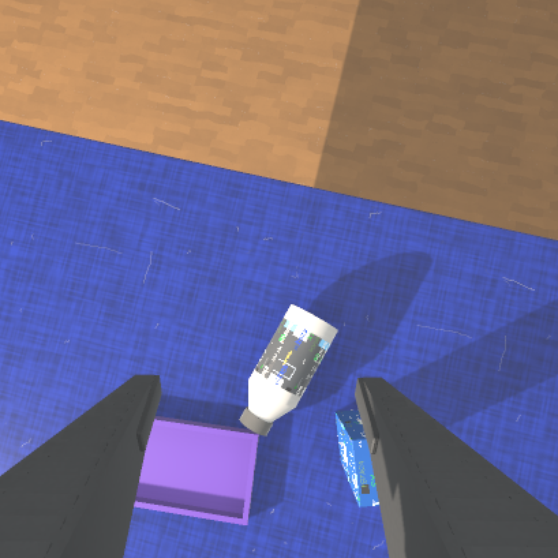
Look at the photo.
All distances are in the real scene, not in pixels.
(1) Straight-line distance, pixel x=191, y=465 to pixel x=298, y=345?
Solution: 16.9 cm
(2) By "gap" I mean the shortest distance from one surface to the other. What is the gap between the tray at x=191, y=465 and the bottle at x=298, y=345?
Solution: 0.6 cm
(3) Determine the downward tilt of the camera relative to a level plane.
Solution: 82°
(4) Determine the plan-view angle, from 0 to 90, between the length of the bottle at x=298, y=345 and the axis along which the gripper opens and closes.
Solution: 61°
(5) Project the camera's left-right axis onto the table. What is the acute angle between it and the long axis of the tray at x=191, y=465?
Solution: 7°
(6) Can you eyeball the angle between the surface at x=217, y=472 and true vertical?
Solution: 90°
